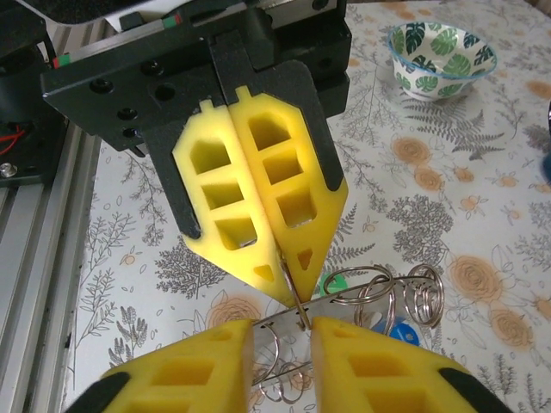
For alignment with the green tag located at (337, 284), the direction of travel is right.
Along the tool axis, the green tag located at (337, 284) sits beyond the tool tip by 14 cm.
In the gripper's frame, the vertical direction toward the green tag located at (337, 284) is down.
